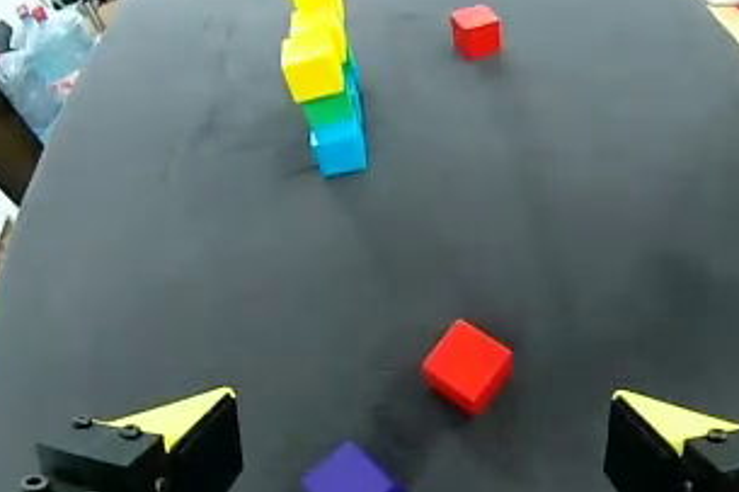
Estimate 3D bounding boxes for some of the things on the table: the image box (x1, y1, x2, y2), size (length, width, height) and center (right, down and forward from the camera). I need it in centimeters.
1. blue cube: [310, 119, 368, 177]; [3.3, 1.5, 3.2]; [-1.8, -6.1, 33.1] cm

